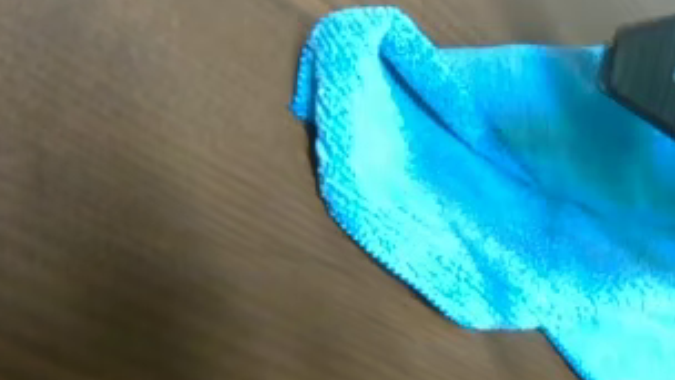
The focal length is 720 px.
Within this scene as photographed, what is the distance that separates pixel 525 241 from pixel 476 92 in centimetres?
7.4

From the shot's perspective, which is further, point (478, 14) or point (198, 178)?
point (478, 14)

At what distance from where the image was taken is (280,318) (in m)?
0.23

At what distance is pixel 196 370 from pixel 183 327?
0.042 ft

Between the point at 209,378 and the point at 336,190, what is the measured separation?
8.0cm

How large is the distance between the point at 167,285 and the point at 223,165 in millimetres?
47

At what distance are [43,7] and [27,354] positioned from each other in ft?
0.34

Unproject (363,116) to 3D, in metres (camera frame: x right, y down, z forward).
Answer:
(0.010, -0.026, 0.265)

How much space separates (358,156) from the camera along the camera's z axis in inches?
10.31

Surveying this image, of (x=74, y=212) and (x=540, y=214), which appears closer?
(x=74, y=212)

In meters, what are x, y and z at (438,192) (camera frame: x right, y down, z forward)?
(0.040, 0.001, 0.284)

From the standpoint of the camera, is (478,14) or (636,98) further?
(478,14)

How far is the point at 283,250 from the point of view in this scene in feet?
0.80

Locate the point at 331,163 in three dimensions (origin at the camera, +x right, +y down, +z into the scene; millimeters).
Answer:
(-1, -9, 261)

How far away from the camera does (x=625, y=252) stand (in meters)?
0.33

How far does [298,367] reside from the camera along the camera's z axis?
0.23m

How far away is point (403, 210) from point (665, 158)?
180 mm

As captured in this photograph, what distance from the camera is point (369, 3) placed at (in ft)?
1.07

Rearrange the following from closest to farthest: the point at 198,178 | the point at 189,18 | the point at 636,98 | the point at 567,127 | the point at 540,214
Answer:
the point at 636,98, the point at 198,178, the point at 189,18, the point at 540,214, the point at 567,127

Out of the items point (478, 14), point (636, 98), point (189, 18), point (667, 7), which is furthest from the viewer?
point (667, 7)

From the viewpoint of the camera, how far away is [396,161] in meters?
0.28

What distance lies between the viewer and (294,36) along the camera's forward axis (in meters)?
0.29

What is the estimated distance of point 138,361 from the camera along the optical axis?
20.3 cm
